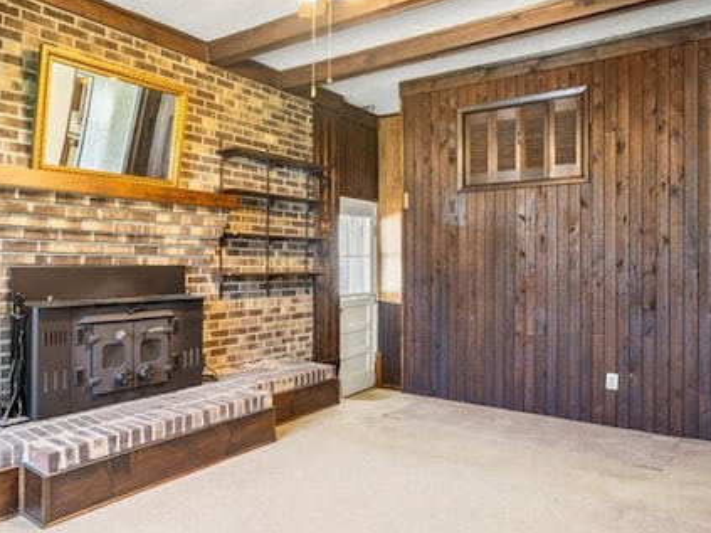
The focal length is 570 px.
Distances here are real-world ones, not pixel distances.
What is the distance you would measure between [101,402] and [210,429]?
655 millimetres

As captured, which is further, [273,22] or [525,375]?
[525,375]

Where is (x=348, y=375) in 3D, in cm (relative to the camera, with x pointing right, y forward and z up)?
(-8, 586, -111)

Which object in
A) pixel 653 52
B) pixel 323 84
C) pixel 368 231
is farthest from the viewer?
pixel 368 231

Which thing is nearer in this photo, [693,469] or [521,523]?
[521,523]

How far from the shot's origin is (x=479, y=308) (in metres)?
5.03

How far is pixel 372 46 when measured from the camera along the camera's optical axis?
4.49m

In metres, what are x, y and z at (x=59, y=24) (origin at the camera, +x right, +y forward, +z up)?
(-1.80, 3.30, 1.48)

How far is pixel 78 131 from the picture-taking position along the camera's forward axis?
3.27 metres

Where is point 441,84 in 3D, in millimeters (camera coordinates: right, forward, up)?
(748, 5182, 1620)

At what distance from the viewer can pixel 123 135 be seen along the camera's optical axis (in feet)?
11.6

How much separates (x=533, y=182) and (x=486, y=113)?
732 mm

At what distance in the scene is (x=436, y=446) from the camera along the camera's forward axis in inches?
152

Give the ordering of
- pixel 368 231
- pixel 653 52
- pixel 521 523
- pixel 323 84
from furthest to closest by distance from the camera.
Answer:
pixel 368 231, pixel 323 84, pixel 653 52, pixel 521 523

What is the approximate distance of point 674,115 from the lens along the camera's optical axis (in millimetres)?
4258

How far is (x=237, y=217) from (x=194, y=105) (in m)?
0.96

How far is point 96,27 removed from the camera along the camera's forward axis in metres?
3.51

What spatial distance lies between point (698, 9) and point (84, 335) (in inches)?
174

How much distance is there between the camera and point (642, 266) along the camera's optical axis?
14.3ft

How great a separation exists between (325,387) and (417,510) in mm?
1963

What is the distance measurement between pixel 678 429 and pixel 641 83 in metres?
2.47

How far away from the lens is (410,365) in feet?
17.7

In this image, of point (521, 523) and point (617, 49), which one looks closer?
point (521, 523)
